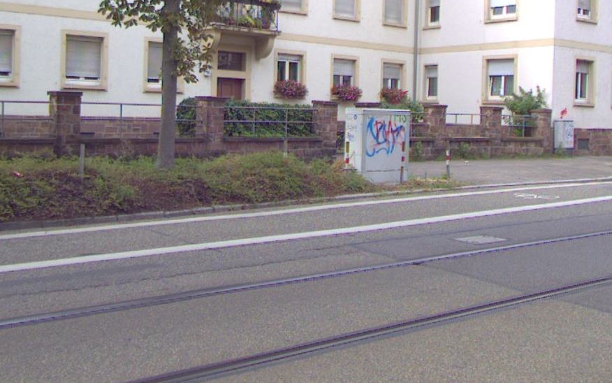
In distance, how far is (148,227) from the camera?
822 cm

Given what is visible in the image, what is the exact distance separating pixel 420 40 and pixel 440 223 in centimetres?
2122

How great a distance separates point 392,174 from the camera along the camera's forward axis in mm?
14398

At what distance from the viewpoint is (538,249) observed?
8.03m

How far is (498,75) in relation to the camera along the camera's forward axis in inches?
1059

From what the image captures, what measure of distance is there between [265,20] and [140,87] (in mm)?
5021

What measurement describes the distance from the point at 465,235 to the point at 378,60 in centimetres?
2061

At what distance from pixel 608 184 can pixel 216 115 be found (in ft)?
28.3

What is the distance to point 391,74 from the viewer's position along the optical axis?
96.4 ft

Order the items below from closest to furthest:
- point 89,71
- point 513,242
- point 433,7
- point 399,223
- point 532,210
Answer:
point 513,242, point 399,223, point 532,210, point 89,71, point 433,7

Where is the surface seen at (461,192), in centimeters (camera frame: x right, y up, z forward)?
(276, 1, 1283)

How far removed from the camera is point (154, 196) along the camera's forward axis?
982 centimetres

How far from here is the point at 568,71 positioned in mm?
26071

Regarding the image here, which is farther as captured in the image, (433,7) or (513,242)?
(433,7)

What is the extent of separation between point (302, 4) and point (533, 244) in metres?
18.7

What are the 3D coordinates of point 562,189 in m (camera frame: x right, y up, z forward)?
(4.89, 0.08, 13.97)

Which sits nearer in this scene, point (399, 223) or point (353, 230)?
point (353, 230)

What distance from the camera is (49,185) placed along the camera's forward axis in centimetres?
912

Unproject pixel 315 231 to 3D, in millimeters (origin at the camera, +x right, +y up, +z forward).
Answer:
(96, -445, 8246)

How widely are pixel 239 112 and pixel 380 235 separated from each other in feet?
31.7

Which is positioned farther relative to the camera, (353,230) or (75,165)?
(75,165)

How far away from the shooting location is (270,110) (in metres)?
17.9

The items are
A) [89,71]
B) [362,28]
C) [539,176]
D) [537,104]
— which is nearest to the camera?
[539,176]
